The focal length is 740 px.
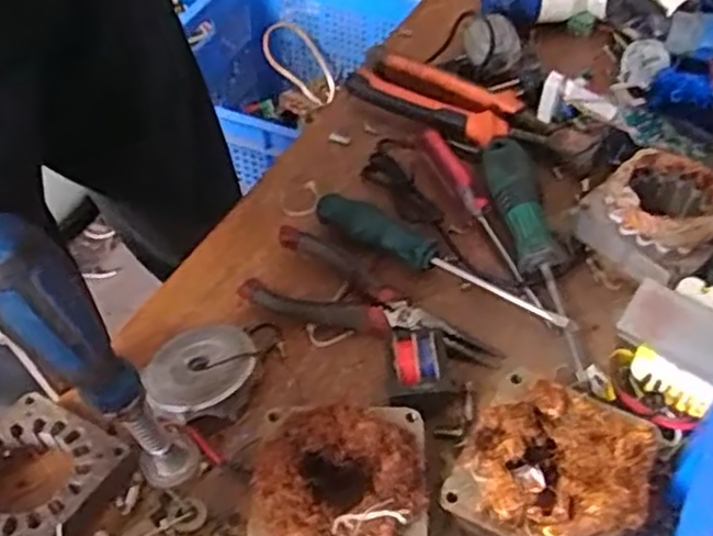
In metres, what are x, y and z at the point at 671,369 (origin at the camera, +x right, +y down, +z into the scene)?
(0.160, 0.052, 0.360)

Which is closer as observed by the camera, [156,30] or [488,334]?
[488,334]

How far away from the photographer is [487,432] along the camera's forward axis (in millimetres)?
341

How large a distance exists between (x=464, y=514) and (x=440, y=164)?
25.5 centimetres

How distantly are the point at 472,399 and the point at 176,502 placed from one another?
16.5cm

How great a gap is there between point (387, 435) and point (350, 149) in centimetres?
25.4

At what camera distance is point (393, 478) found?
0.329 metres

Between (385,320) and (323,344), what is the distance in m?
0.040

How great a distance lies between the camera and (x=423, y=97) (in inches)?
21.96

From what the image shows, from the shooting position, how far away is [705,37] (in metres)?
0.529

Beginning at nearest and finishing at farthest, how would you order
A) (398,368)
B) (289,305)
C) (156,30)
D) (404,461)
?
1. (404,461)
2. (398,368)
3. (289,305)
4. (156,30)

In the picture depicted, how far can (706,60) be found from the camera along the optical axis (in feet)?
1.712

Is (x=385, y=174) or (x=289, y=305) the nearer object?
(x=289, y=305)

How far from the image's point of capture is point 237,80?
149.1 centimetres

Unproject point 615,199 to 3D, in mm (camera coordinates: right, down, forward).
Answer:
(157, -40, 436)

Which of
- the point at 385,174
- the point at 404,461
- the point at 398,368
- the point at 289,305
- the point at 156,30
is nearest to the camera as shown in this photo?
the point at 404,461

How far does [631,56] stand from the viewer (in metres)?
0.569

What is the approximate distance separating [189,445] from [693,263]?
0.304m

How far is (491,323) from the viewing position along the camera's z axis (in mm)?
449

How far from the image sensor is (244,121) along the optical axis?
1.089 metres

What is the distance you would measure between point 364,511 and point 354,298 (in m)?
0.156

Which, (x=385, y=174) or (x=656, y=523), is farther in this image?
(x=385, y=174)

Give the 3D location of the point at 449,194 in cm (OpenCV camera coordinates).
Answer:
(6.5, -4.9, 50.4)
